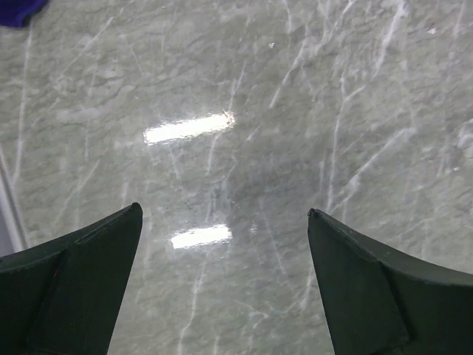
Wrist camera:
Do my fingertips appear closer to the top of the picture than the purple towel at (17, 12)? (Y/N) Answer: N
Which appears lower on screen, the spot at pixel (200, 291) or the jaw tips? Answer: the spot at pixel (200, 291)
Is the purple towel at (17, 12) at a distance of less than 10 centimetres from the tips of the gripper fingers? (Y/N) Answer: N
